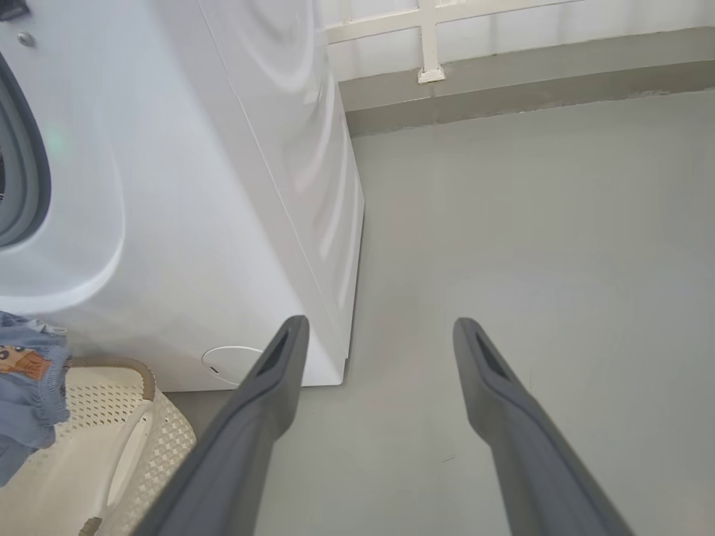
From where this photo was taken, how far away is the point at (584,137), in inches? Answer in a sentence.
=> From the viewpoint of this photo, the point at (584,137) is 29.4 in away.
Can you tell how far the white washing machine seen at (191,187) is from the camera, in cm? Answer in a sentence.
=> From the viewpoint of this photo, the white washing machine seen at (191,187) is 25.9 cm away.
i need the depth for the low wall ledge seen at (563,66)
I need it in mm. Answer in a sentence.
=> The z-distance from the camera to the low wall ledge seen at (563,66) is 861 mm.
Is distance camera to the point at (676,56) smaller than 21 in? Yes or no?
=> no
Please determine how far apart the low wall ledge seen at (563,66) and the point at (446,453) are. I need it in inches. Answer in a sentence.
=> The actual distance between the low wall ledge seen at (563,66) and the point at (446,453) is close to 36.5 in.
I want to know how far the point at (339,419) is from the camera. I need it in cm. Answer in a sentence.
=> The point at (339,419) has a depth from the camera of 45.7 cm.
